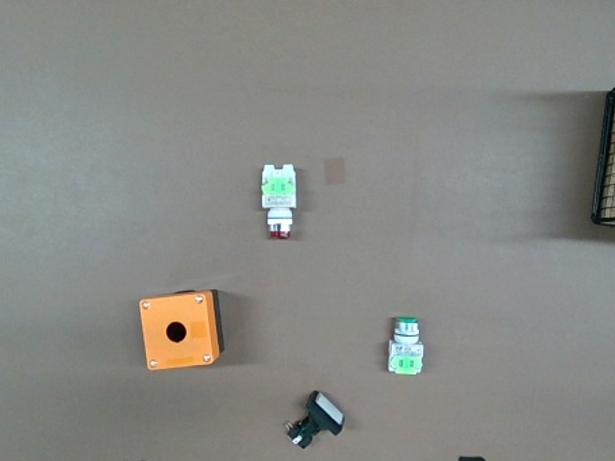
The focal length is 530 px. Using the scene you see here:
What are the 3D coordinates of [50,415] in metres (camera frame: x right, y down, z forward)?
(-0.308, 0.223, 0.628)

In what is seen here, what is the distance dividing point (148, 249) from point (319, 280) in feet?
0.671

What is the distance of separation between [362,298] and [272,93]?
0.260 m

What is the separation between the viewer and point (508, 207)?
609 mm

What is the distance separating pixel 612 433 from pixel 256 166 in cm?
53.8

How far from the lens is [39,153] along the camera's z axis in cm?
63.4

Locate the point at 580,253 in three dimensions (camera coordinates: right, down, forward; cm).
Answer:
(32.6, 2.7, 60.4)

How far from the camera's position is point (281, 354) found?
2.024 ft

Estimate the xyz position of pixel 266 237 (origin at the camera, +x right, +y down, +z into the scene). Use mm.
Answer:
(-47, 9, 621)

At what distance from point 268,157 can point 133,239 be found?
186 millimetres

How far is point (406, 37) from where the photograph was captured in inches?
24.33

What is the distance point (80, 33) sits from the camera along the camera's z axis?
2.080 ft

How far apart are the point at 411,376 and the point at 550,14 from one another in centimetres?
45.5

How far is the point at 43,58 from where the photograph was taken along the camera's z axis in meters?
0.635

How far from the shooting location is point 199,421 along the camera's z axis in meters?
0.620

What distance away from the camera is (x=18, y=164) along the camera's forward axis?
2.081ft

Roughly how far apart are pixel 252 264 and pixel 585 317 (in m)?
0.404

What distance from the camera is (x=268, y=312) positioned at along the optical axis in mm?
619
